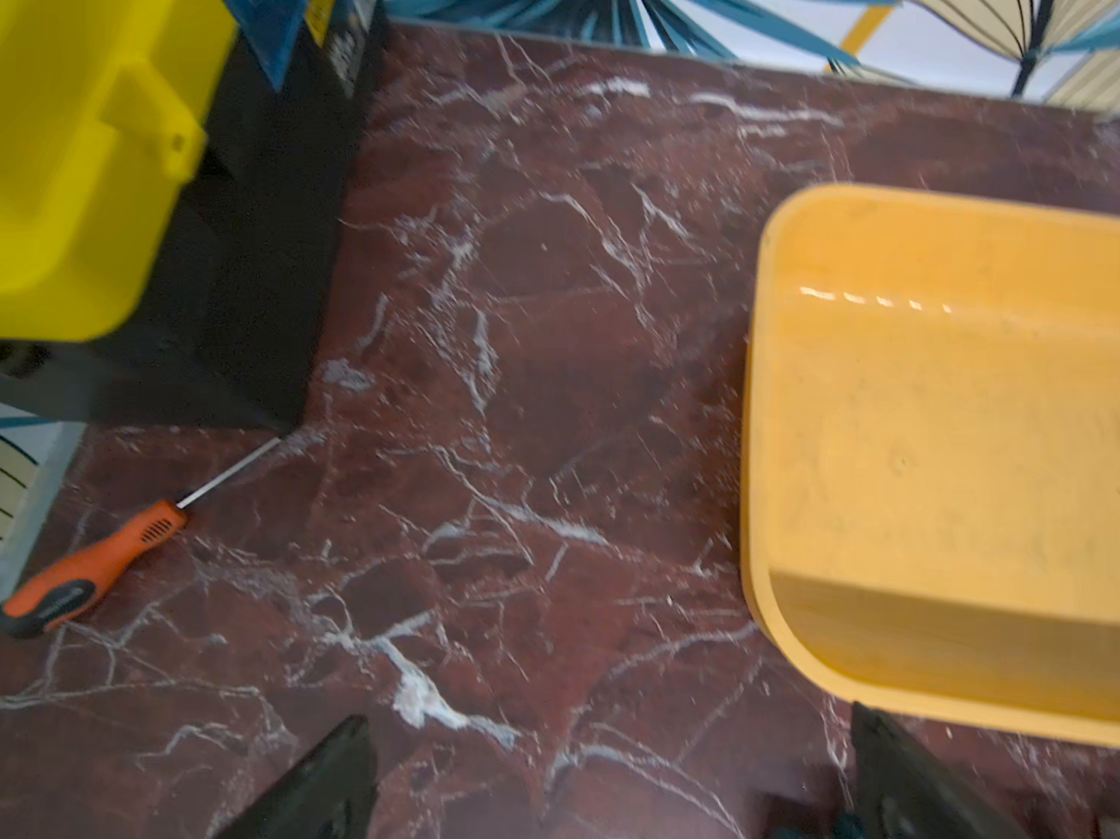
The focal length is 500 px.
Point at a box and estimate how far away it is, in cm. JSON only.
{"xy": [1026, 465], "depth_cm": 30.5}
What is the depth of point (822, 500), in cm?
29.2
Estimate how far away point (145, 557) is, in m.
0.274
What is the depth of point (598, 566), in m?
0.281
